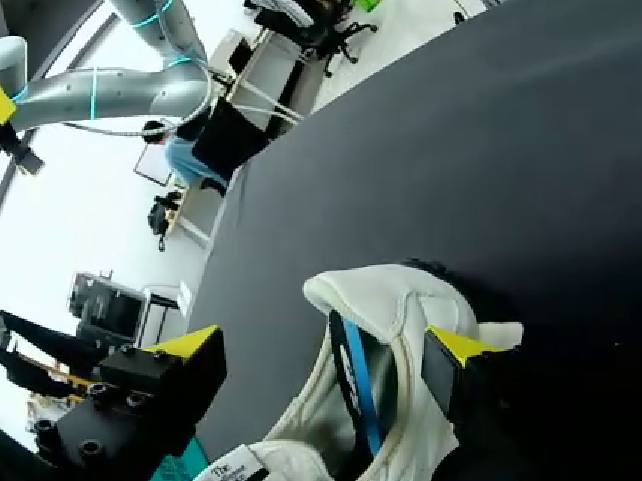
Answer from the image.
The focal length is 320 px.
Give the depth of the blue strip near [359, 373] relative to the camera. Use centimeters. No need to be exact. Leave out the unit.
12
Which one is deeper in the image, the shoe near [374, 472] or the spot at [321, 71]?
spot at [321, 71]
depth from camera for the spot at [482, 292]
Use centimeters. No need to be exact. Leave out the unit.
19
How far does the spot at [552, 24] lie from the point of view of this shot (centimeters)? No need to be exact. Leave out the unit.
18
